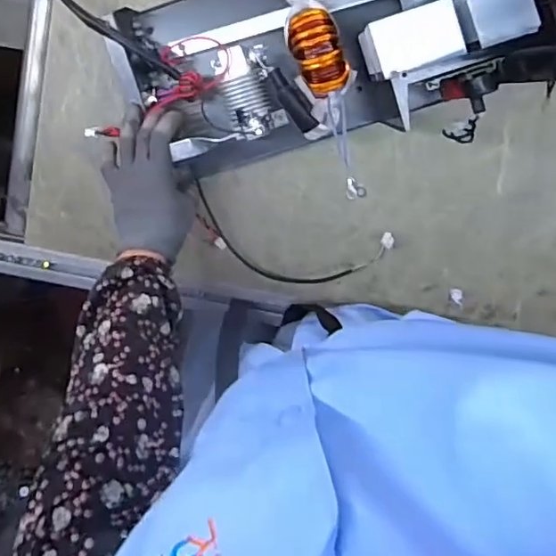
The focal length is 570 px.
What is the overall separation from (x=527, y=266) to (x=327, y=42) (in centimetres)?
34.9

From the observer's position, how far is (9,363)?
4.134 ft

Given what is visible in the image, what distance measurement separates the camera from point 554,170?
62.1 centimetres

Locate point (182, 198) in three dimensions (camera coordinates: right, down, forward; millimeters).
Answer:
(-97, -86, 569)

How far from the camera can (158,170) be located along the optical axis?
1.778 feet

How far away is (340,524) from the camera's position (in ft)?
0.774

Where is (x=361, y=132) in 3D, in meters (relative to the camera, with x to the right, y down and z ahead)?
(0.094, -0.168, 0.621)

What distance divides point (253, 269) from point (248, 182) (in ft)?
0.342

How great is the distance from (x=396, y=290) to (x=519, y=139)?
0.713 ft

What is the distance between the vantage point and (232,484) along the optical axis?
283 mm

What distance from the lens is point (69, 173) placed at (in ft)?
2.192

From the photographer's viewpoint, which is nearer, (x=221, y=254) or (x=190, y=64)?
(x=190, y=64)

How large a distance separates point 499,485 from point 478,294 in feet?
1.585

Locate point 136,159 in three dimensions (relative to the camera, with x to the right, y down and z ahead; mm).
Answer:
(-142, -123, 553)

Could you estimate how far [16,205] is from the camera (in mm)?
705

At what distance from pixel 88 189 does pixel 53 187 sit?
0.044m

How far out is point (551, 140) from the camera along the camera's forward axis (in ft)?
2.005

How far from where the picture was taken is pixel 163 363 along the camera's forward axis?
1.678 feet

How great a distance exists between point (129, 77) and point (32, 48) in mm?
178
